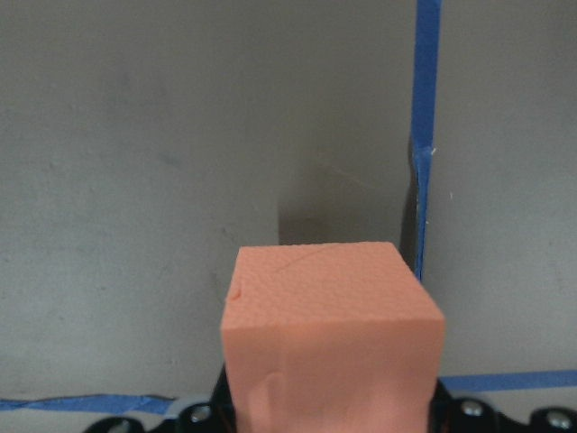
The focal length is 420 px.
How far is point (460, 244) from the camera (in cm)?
19.2
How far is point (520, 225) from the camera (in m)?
0.191
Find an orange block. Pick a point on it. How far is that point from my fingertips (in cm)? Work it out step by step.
Where the fingertips would meet: pixel (321, 368), depth ≈ 16.0 cm
Orange block: pixel (334, 331), depth ≈ 10.6 cm
Forward = object depth - fingertip depth = 10.6 - 16.0 = -5.4 cm
Right of the fingertips ≈ -0.1 cm
Down from the fingertips ≈ -2.9 cm
Straight-line distance = √(forward² + right² + down²) = √((-5.4)² + (-0.1)² + (-2.9)²) = 6.1 cm
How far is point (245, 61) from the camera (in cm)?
16.8
